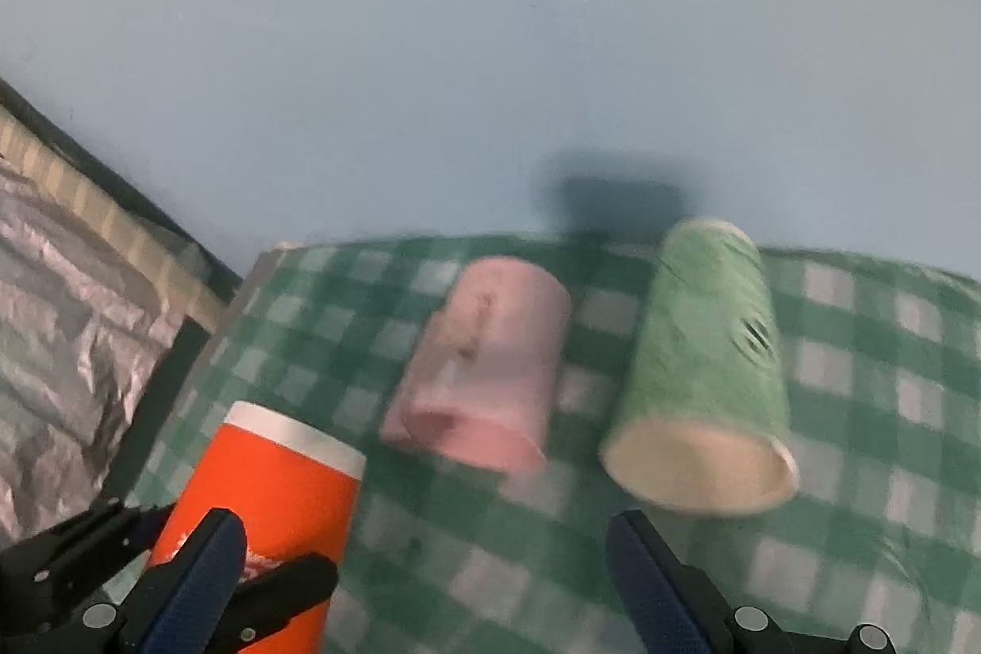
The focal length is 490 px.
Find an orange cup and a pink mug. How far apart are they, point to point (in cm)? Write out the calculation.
Orange cup: pixel (292, 481), depth ≈ 15.3 cm
Pink mug: pixel (473, 398), depth ≈ 21.4 cm
Offset in the image plane ≈ 6.9 cm
Depth offset = 21.4 - 15.3 = 6.1 cm
Total distance = √(offset in the image plane² + depth offset²) = √(6.9² + 6.1²) = 9.2 cm
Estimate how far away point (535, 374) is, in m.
0.23
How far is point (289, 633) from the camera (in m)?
0.14
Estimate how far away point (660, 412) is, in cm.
16.4
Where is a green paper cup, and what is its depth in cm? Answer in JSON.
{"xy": [729, 456], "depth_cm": 20.3}
